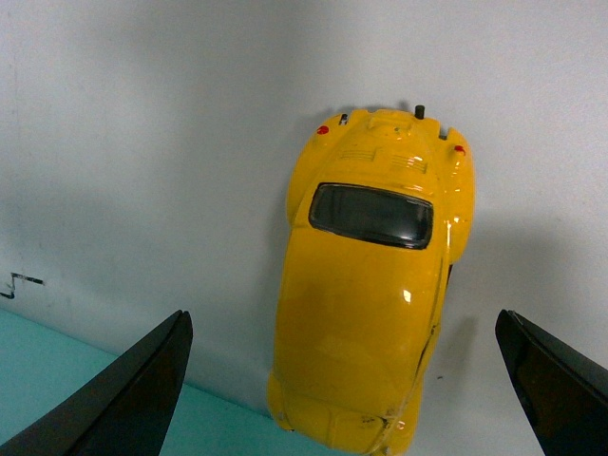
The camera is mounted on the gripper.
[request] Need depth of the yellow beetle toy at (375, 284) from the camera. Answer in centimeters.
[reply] ~7.9 centimeters
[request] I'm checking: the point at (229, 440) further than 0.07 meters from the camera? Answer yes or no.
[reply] yes
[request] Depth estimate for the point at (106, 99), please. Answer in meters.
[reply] ~0.131 meters
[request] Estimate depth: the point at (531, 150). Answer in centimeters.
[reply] ~9.7 centimeters
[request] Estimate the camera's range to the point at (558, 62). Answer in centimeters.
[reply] ~9.1 centimeters
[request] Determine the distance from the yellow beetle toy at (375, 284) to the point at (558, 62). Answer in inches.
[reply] ~2.8 inches
